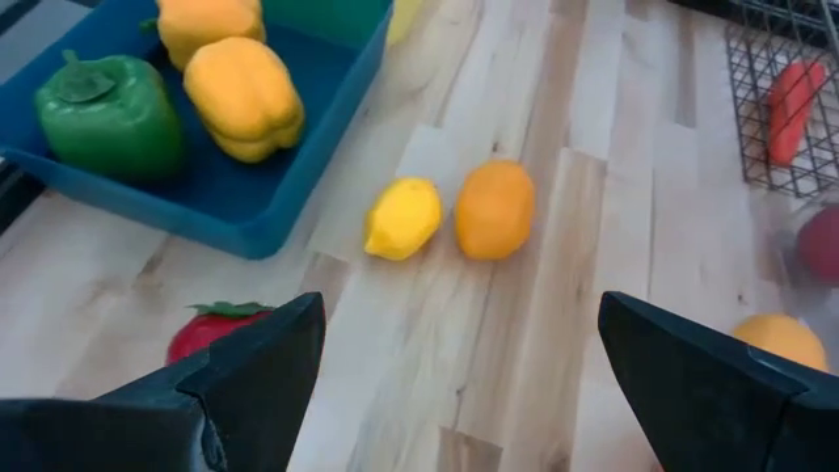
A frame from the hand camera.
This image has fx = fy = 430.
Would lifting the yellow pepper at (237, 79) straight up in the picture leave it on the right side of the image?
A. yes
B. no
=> B. no
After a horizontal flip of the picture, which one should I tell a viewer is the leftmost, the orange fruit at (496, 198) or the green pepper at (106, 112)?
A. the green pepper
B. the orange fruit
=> B. the orange fruit
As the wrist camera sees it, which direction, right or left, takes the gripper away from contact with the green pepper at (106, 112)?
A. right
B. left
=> A. right
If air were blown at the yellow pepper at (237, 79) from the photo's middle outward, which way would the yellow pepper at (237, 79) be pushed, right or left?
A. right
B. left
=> B. left
